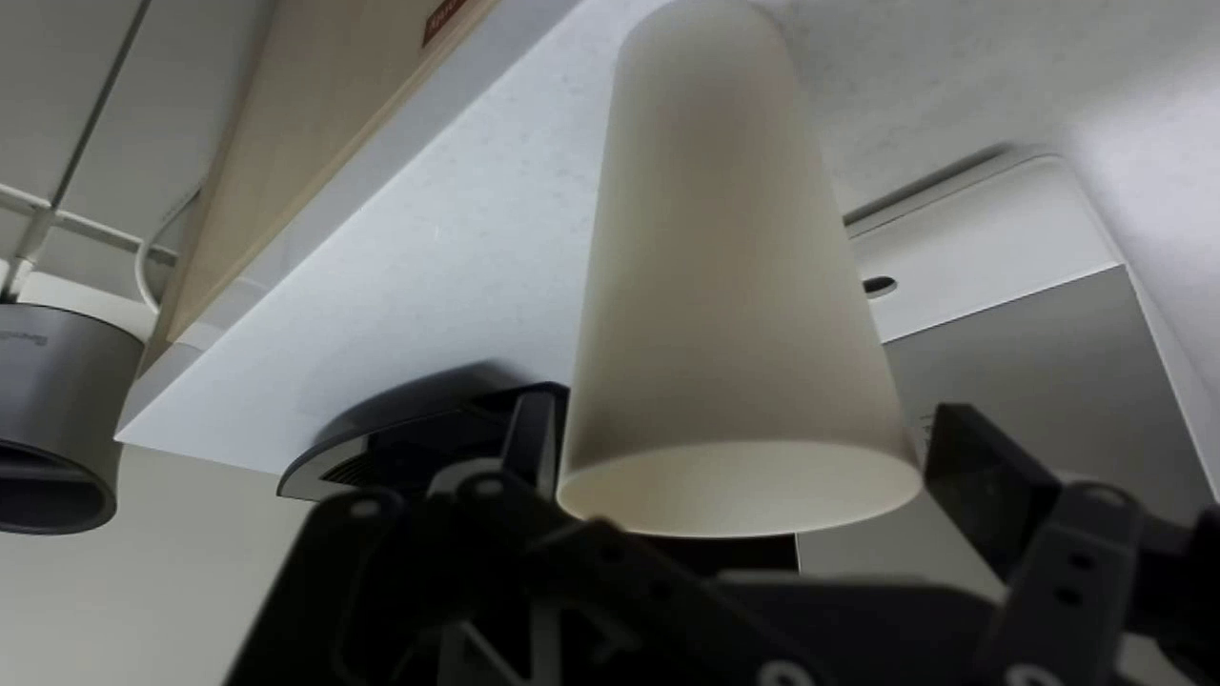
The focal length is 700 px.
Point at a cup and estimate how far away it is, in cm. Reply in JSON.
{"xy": [725, 267], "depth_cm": 15.6}
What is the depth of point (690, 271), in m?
0.158
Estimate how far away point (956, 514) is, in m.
0.148
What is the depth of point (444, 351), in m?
0.437
